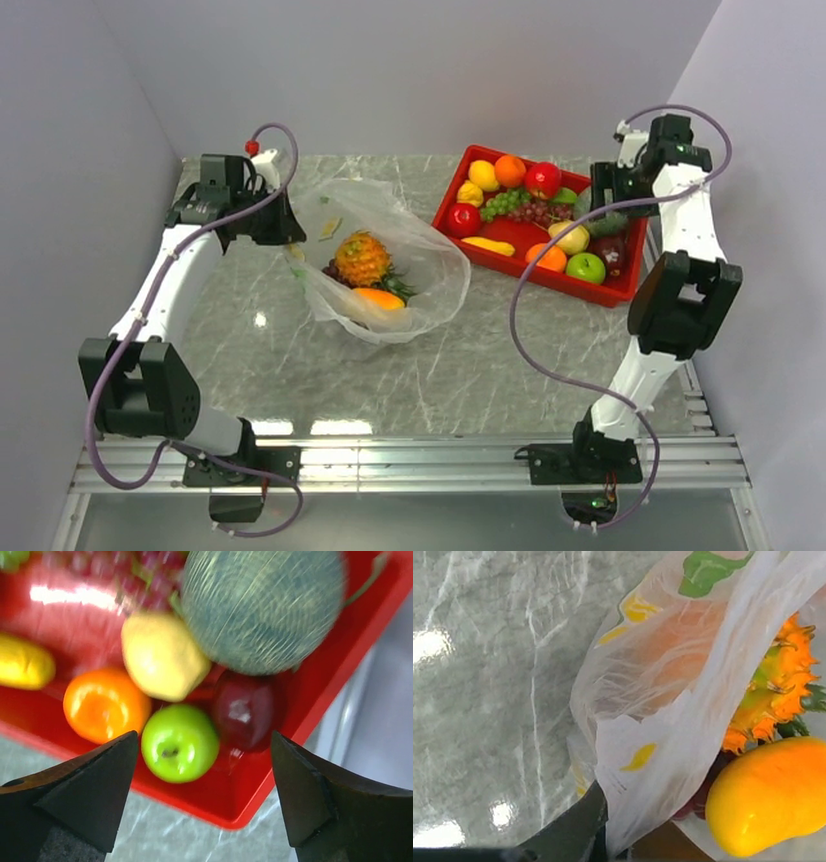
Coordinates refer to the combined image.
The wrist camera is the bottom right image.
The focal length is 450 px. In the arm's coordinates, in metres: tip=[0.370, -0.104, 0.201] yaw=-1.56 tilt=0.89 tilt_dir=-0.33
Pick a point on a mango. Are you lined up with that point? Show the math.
Mango: at (774, 794)
Spot straight below the gripper: (537, 730)
Gap right in the picture ≈ 0.123 m
Gap up in the picture ≈ -0.033 m
Picture right, in the arm's axes = (cos(yaw), sin(yaw)) = (cos(-1.56), sin(-1.56)) = (0.011, -1.000)
Picture up, in the arm's axes = (-sin(yaw), cos(yaw)) = (1.000, 0.011)
Move = gap right · picture right + gap up · picture up = 0.123 · (0.011, -1.000) + (-0.033) · (1.000, 0.011) = (-0.032, -0.123) m
Target = tip + move = (0.370, -0.104) + (-0.032, -0.123) = (0.338, -0.227) m
Distance to move = √((-0.032)² + (-0.123)²) = 0.127 m
Lined up (within 0.02 m)? 0.127 ≥ 0.02, so no
